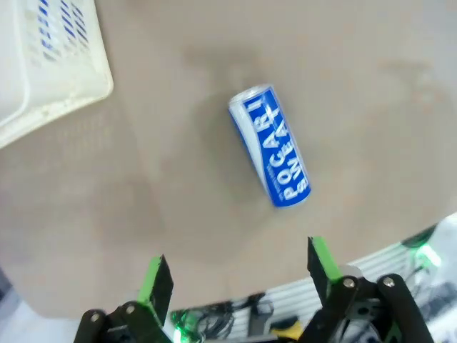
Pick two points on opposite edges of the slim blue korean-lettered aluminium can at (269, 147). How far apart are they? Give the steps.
Actual span ≈ 4.9 cm
Edge pixels: (251, 155), (293, 137)
Apparent span = √((293 - 251)² + (155 - 137)²) = 46 px
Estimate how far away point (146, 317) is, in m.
0.095
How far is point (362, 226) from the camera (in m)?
0.370
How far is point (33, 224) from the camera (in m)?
0.324
